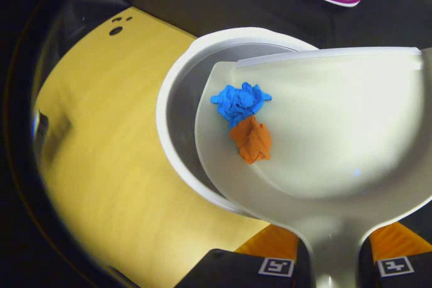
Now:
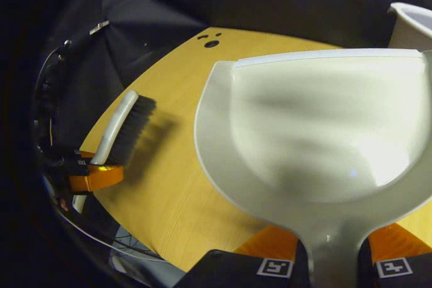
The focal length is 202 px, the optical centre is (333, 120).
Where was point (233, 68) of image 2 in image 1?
moved
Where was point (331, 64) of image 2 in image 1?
moved
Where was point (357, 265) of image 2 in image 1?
on the gripper
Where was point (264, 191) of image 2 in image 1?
moved
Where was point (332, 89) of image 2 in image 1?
moved
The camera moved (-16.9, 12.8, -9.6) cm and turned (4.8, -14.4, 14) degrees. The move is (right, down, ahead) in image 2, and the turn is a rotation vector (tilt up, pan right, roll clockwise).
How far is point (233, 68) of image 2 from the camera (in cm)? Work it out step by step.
Match in image 1: it moved, so can't triangulate
Estimated depth ~ 16.4 cm
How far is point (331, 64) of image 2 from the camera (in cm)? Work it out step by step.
Match in image 1: it moved, so can't triangulate
Estimated depth ~ 15.2 cm
